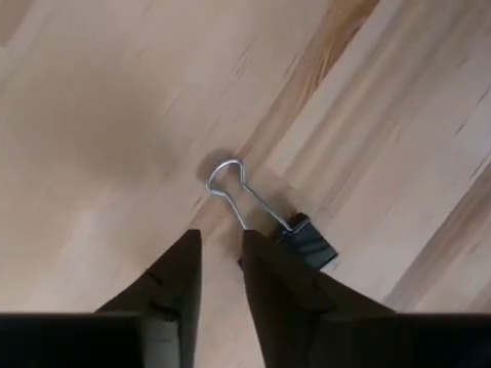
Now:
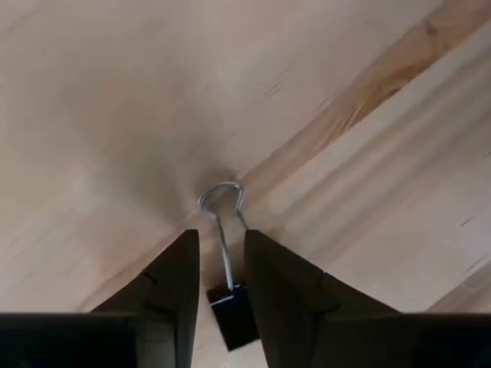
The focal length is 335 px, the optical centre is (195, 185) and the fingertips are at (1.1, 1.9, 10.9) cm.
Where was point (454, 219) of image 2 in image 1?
[448, 129]
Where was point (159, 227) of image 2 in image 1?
[178, 217]
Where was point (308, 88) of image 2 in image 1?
[274, 55]
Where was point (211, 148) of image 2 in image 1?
[203, 136]
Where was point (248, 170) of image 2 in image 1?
[243, 144]
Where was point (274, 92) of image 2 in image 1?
[242, 71]
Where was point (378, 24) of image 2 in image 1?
out of view
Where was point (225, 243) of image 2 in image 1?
[240, 213]
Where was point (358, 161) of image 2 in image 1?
[340, 104]
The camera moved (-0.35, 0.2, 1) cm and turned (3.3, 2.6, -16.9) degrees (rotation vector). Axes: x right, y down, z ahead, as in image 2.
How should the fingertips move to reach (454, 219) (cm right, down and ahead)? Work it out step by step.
In image 1: (448, 129)
Lens distortion: small
Without the rotation = (448, 129) rotated by (-3.3, -2.6, 16.9) degrees = (427, 221)
Parallax in x = 427 - 454 = -27 px
Pixels from centre = 427 - 195 = 232 px
Depth = (focal length * move right - pixels from centre * move ahead) / parallax = (335 * (-0.35) - 232 * 1) / (-27) = (-117.25 - 232) / (-27) = -349.25 / (-27) = 12.9 cm
Right of the camera = (x - centre x) * depth / focal length = (454 - 195) * 12.9 / 335 = 10.0 cm
Down from the camera = (y - centre y) * depth / focal length = (219 - 185) * 12.9 / 335 = 1.3 cm
From the fingertips = (right, down, depth) - fingertips = (10.0, 1.3, 12.9) - (1.1, 1.9, 10.9) = (8.9, -0.6, 2.0) cm
If I closed now, would that point be between the fingertips? no
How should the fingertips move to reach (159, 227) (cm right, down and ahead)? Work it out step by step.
In image 1: (178, 217)
Lens distortion: small
Without the rotation = (178, 217) rotated by (-3.3, -2.6, 16.9) degrees = (151, 228)
Parallax in x = 151 - 159 = -8 px, too small to triangulate
Depth by eye ~ 11.0 cm
Right of the camera = (x - centre x) * depth / focal length = (159 - 195) * 11.0 / 335 = -1.2 cm
Down from the camera = (y - centre y) * depth / focal length = (227 - 185) * 11.0 / 335 = 1.4 cm
From the fingertips = (right, down, depth) - fingertips = (-1.2, 1.4, 11.0) - (1.1, 1.9, 10.9) = (-2.3, -0.5, 0.1) cm
If I closed now, would that point be between the fingertips? maybe
